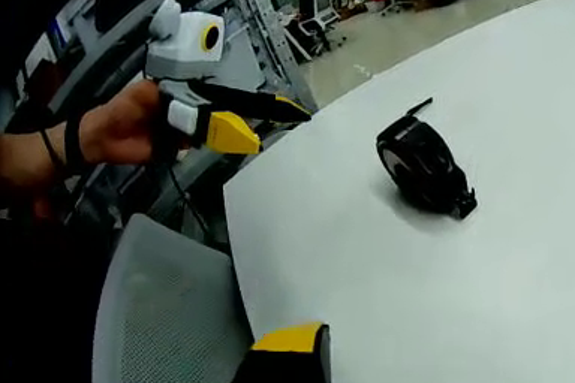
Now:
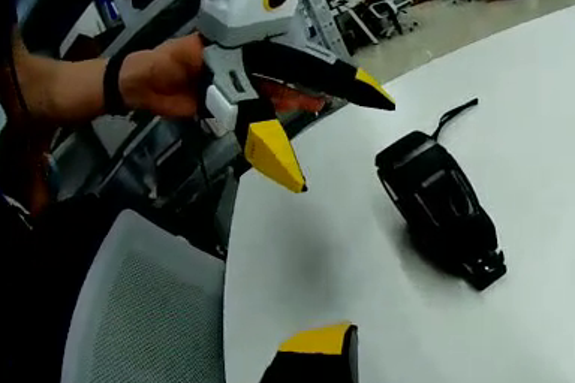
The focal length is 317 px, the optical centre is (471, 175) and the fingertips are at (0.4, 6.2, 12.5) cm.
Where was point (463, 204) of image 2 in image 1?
[445, 161]
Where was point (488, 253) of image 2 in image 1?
[463, 193]
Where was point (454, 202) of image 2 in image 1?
[441, 155]
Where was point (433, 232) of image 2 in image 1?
[427, 180]
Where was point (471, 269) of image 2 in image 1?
[455, 204]
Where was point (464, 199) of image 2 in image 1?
[446, 156]
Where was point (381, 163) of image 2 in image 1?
[383, 139]
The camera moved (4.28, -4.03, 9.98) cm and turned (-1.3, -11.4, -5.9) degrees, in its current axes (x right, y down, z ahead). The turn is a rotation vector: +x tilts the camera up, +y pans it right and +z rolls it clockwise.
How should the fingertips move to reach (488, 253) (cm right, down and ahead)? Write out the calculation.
Same point in image 1: (463, 193)
Lens distortion: small
With the camera's turn undone = (463, 193) rotated by (1.3, 11.4, 5.9) degrees = (525, 188)
Parallax in y = 188 - 253 = -65 px
Pixels from centre = 188 - 175 = 13 px
Depth = (focal length * move down - pixels from centre * move ahead) / parallax = (317 * (-4.03) - 13 * 9.98) / (-65) = (-1277.51 - 129.74) / (-65) = -1407.25 / (-65) = 21.6 cm
Right of the camera ~ 1.2 cm
Down from the camera ~ 5.5 cm
Offset = (right, down, depth) - fingertips = (1.2, 5.5, 21.6) - (0.4, 6.2, 12.5) = (0.8, -0.7, 9.1) cm
Between the fingers? no
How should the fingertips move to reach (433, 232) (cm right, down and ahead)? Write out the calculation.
Same point in image 1: (427, 180)
Lens distortion: small
With the camera's turn undone = (427, 180) rotated by (1.3, 11.4, 5.9) degrees = (490, 172)
Parallax in y = 172 - 232 = -60 px
Pixels from centre = 172 - 175 = -3 px
Depth = (focal length * move down - pixels from centre * move ahead) / parallax = (317 * (-4.03) - (-3) * 9.98) / (-60) = (-1277.51 - (-29.94)) / (-60) = -1247.57 / (-60) = 20.8 cm
Right of the camera = (x - centre x) * depth / focal length = (433 - 471) * 20.8 / 317 = -2.5 cm
Down from the camera = (y - centre y) * depth / focal length = (232 - 175) * 20.8 / 317 = 3.7 cm
Offset = (right, down, depth) - fingertips = (-2.5, 3.7, 20.8) - (0.4, 6.2, 12.5) = (-2.9, -2.5, 8.3) cm
Between the fingers? no
